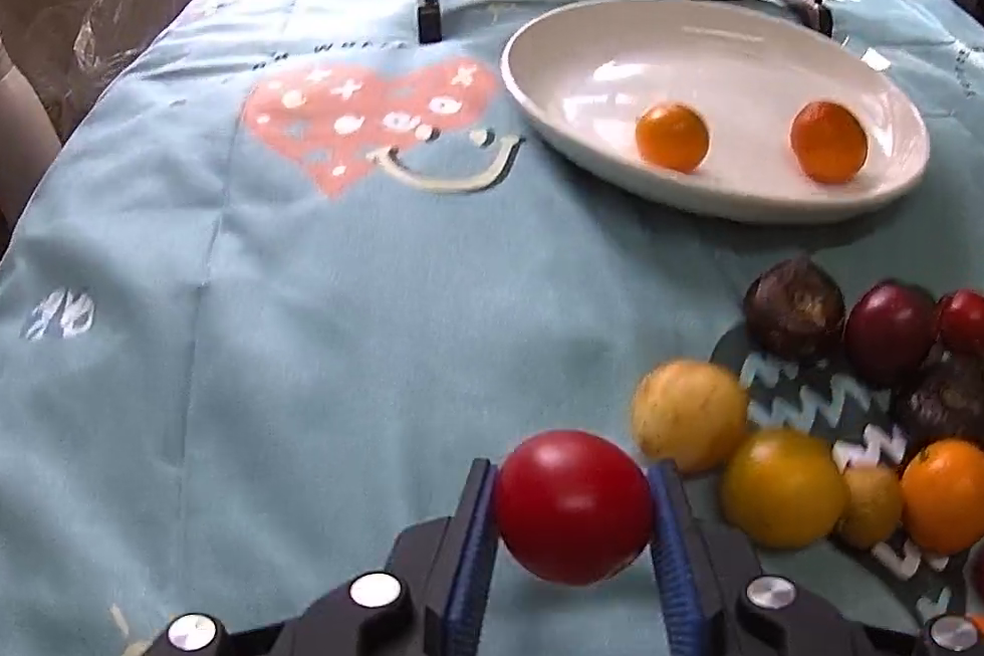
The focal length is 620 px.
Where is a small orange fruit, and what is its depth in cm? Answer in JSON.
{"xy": [823, 136], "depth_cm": 29.4}
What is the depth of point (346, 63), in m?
0.364
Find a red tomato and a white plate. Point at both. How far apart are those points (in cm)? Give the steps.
Red tomato: pixel (572, 503), depth ≈ 10.5 cm
White plate: pixel (583, 67), depth ≈ 37.6 cm
Offset across the image ≈ 19.4 cm
Depth offset = 37.6 - 10.5 = 27.1 cm
Total distance = √(offset across the image² + depth offset²) = √(19.4² + 27.1²) = 33.3 cm
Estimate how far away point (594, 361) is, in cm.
23.1
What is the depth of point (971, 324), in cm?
23.2
